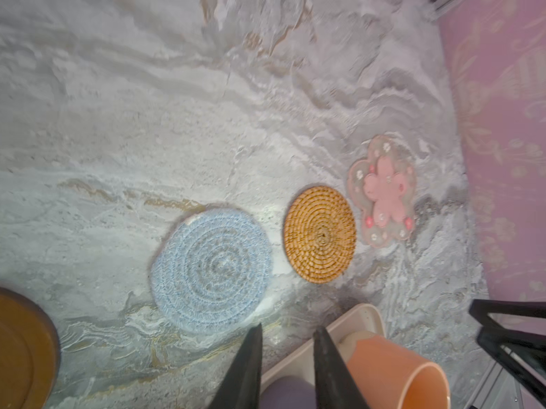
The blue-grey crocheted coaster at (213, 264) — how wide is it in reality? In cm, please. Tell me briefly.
The breadth of the blue-grey crocheted coaster at (213, 264) is about 10.3 cm.
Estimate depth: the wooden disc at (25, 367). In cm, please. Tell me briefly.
Looking through the camera, the wooden disc at (25, 367) is about 14.7 cm away.
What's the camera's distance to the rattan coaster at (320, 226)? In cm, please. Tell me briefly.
The distance between the lens and the rattan coaster at (320, 226) is 27.9 cm.
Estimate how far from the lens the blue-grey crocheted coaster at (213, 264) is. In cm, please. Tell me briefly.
The z-distance from the camera to the blue-grey crocheted coaster at (213, 264) is 21.6 cm.
